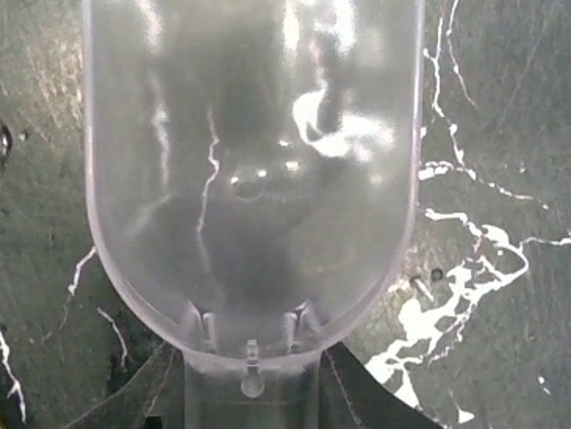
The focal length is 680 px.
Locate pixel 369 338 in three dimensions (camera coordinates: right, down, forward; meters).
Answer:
(0.021, 0.032, 0.171)

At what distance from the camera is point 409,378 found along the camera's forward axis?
0.571 ft

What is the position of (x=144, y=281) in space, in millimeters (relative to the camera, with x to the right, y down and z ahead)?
(-25, 12, 118)

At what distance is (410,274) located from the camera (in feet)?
0.55

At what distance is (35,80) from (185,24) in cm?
4.4

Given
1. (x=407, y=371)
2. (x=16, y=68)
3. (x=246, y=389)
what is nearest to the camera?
(x=246, y=389)

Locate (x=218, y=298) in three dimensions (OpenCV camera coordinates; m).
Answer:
(-0.012, 0.015, 0.119)

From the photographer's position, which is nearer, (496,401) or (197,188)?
(197,188)

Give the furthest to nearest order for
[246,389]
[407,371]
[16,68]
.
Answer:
1. [407,371]
2. [16,68]
3. [246,389]

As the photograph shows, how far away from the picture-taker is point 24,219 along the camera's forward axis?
0.515 ft

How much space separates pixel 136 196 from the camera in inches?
4.79

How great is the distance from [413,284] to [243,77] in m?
0.07

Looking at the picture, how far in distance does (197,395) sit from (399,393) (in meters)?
0.07

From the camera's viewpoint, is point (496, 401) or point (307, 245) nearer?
point (307, 245)

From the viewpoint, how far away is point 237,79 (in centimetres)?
12.9

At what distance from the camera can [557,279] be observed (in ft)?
0.57

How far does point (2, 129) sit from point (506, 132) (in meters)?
0.12

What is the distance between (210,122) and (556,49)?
0.287 feet

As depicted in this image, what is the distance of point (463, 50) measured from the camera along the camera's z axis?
161 millimetres

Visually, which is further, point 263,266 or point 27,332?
point 27,332

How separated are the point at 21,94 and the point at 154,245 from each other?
0.191ft

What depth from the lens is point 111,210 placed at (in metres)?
0.12

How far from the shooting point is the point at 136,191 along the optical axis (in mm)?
122
